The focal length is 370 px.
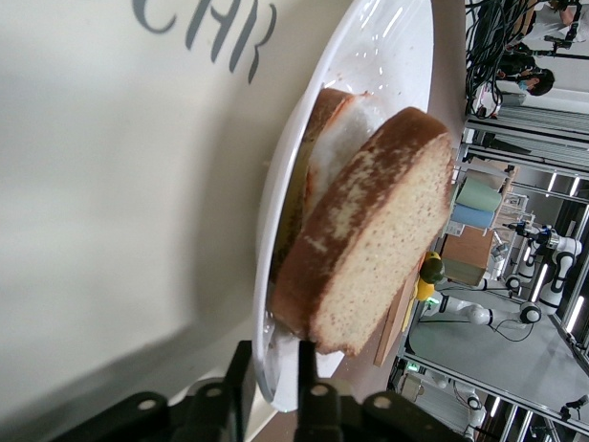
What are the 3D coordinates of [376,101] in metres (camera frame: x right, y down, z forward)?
(0.046, -0.066, 0.206)

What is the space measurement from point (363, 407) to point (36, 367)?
89 millimetres

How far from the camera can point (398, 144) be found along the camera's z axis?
13.7 centimetres

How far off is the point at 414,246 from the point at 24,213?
0.171 meters

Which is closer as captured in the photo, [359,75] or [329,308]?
[329,308]

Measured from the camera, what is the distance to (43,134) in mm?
80

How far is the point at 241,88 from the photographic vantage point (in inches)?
5.36

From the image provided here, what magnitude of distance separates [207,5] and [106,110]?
0.047 meters

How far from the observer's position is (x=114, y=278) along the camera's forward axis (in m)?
0.108

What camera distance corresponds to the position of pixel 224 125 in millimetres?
133

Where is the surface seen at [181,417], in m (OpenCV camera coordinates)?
(-0.034, 0.059, 0.111)

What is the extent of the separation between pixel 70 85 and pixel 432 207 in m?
0.162

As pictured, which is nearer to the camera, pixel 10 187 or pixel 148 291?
pixel 10 187

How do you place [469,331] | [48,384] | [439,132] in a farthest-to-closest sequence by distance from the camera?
[469,331]
[439,132]
[48,384]

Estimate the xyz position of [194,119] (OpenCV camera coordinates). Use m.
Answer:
(-0.032, -0.033, 0.119)

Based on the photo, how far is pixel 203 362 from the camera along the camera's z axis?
6.48 inches

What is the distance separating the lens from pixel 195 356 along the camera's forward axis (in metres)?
0.158

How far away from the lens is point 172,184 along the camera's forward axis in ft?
0.389

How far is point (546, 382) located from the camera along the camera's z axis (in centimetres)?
220.1

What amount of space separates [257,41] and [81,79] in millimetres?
72

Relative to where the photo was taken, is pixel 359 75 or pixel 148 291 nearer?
pixel 148 291

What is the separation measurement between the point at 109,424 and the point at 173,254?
5.3 centimetres

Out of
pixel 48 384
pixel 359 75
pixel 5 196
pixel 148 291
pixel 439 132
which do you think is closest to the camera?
pixel 5 196
